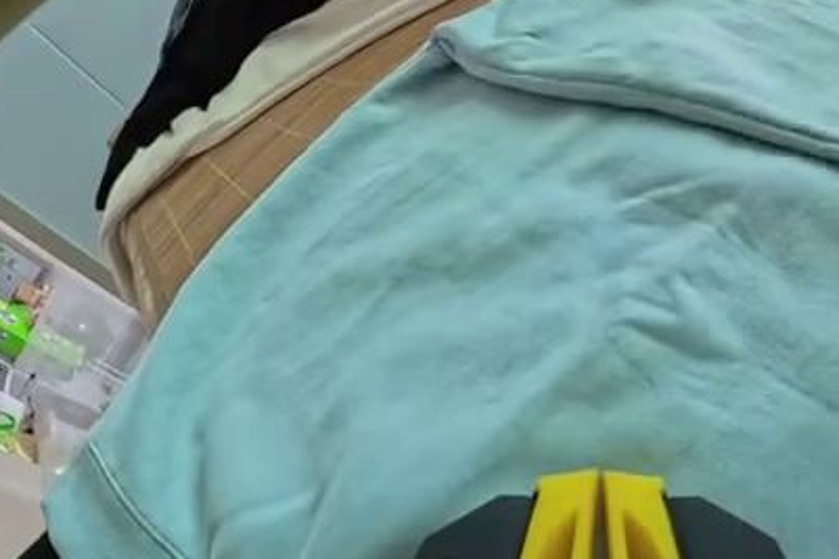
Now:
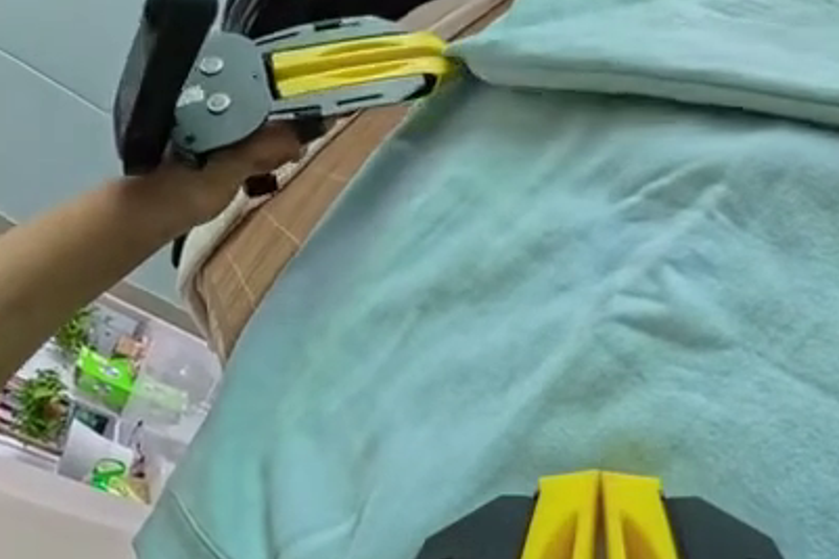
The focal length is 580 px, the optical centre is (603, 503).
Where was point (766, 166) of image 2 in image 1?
[779, 194]
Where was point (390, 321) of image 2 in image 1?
[358, 289]
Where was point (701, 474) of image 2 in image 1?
[709, 478]
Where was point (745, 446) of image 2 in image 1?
[753, 453]
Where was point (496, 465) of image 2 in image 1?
[497, 455]
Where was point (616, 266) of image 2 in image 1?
[620, 266]
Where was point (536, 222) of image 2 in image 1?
[530, 208]
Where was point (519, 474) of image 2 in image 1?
[521, 469]
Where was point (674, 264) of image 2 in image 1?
[686, 276]
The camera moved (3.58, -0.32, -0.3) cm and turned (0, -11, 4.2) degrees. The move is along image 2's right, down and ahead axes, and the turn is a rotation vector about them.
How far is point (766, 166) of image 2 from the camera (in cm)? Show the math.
In image 1: (779, 194)
Lens distortion: too large to triangulate
Depth ~ 18.8 cm
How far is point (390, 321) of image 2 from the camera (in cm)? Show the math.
In image 1: (358, 289)
Lens distortion: too large to triangulate
Depth ~ 29.2 cm
